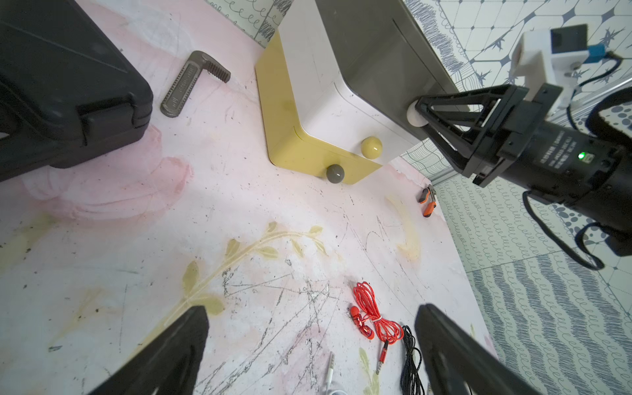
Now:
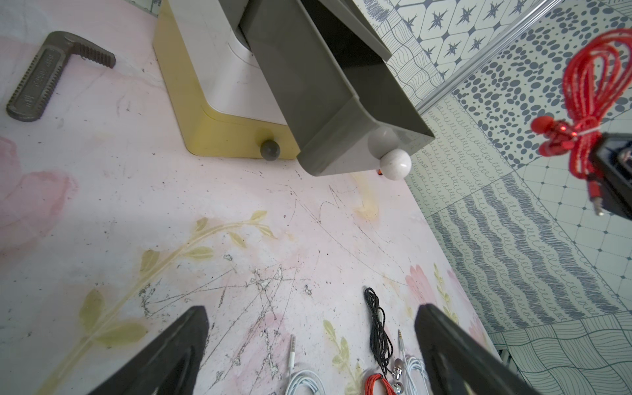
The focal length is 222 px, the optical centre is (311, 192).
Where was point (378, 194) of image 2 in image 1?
[421, 236]
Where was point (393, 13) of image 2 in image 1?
[467, 66]
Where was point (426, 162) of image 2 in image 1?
[474, 214]
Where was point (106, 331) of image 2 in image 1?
[197, 299]
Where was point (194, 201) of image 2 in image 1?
[269, 205]
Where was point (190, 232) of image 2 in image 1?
[263, 231]
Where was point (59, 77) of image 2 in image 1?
[193, 86]
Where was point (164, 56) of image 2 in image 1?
[264, 78]
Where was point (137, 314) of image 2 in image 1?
[218, 291]
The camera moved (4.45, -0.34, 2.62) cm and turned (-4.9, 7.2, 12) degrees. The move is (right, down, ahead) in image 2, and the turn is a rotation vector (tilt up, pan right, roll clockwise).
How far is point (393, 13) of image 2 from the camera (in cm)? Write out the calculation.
In image 1: (467, 66)
Lens distortion: small, but non-square pixels can throw off triangulation
Depth by eye: about 51.6 cm
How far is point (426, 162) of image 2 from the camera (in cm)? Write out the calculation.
In image 1: (474, 214)
Lens distortion: small
With the camera's turn undone = (474, 214) rotated by (4.9, -7.2, -12) degrees = (434, 165)
Disparity in x = 434 - 426 = 8 px, too small to triangulate
Depth by eye: about 82.1 cm
